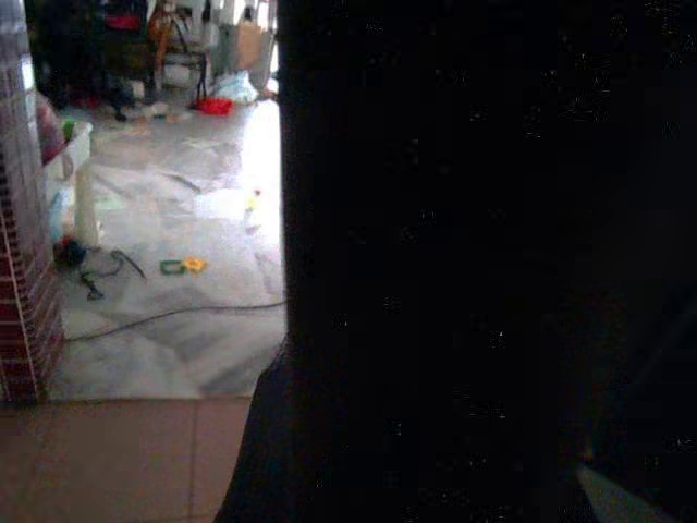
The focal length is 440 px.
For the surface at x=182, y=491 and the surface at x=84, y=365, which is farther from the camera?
the surface at x=84, y=365

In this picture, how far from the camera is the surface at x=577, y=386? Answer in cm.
6.3 cm

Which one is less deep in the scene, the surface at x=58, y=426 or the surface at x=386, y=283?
the surface at x=386, y=283

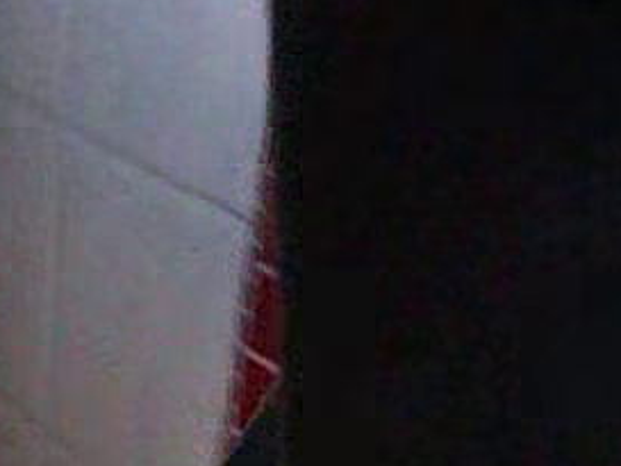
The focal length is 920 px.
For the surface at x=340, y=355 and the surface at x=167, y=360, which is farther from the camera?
the surface at x=167, y=360

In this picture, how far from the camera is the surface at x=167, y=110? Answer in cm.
47.5 cm

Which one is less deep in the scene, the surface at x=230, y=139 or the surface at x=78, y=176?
the surface at x=230, y=139

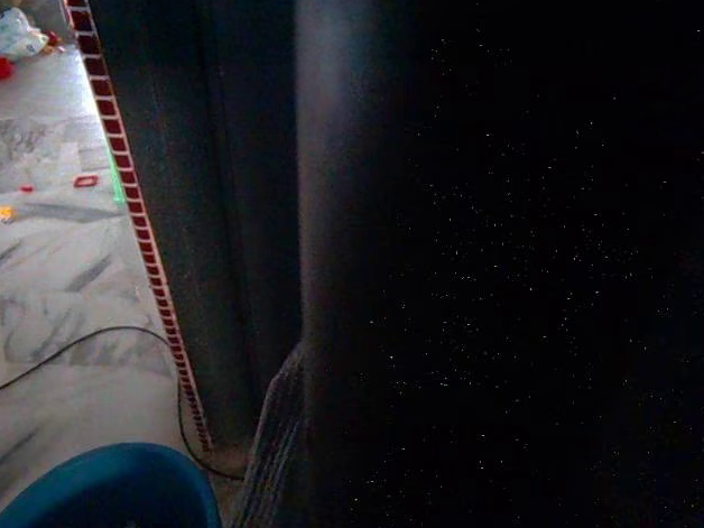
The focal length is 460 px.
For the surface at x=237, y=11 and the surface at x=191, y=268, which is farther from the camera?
the surface at x=191, y=268

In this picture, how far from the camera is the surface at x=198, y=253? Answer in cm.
58.0 cm

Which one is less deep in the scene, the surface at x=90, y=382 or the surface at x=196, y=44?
the surface at x=196, y=44

